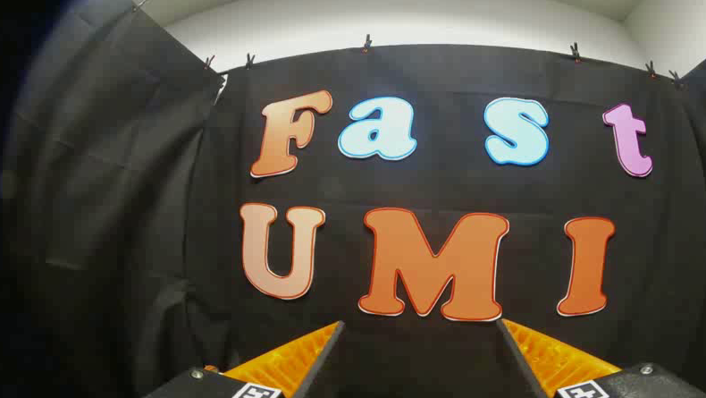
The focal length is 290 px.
In this image, which is closer: pixel x=464, y=297 or pixel x=579, y=38? pixel x=464, y=297
In this image, which is closer: pixel x=525, y=27 or pixel x=462, y=184? pixel x=462, y=184
In this image, which is closer: pixel x=470, y=322 or pixel x=268, y=186? pixel x=470, y=322
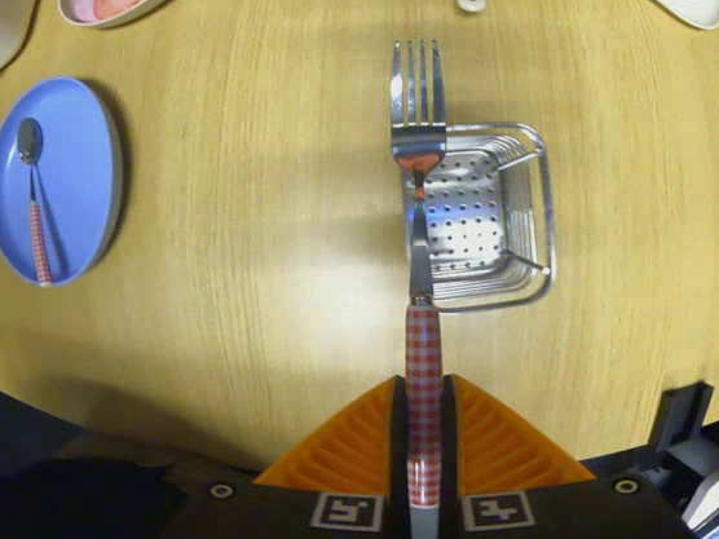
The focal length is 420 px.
In this image, which is closer: pixel x=327, y=132 or pixel x=107, y=383? pixel x=327, y=132
In this image, which is closer: pixel x=639, y=229 or pixel x=172, y=415? pixel x=639, y=229
